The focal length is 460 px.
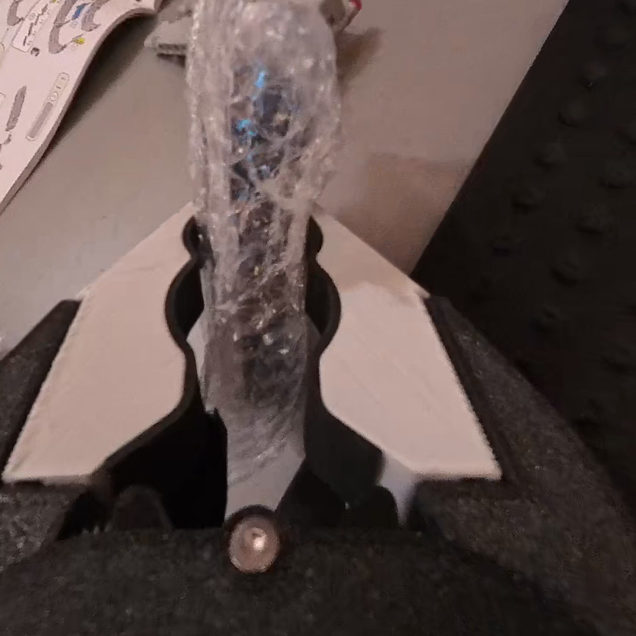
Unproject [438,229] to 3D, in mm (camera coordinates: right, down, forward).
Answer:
(49, -41, 198)

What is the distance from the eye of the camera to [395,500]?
0.220 ft

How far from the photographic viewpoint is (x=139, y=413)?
0.071 meters

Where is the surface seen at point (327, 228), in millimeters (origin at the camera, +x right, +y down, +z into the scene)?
(2, -24, 115)

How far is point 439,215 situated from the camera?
0.691 ft

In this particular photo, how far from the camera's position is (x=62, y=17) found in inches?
9.73

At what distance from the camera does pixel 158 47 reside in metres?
0.242

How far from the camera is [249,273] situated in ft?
0.312

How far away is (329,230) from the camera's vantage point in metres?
0.114

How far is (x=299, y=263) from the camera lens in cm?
9.9

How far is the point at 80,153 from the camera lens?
24.5 centimetres

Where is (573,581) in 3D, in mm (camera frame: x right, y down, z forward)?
(28, 28, 62)
